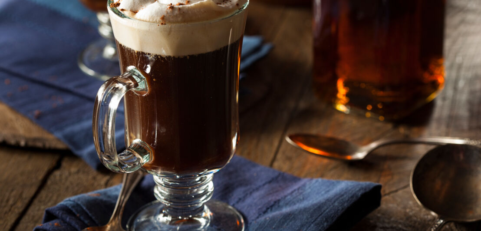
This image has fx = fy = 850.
> How far off is the glass stem at <185, 196> from the glass handle at <108, 123> (centimeters)? Leave out the unit.
7.7
> need width of the glass handle at <108, 123>
I need it in centimeters. Leave out the unit.
3.3
> What's the glass stem at <185, 196>'s width (centimeters)? Leave out the unit.
3.3
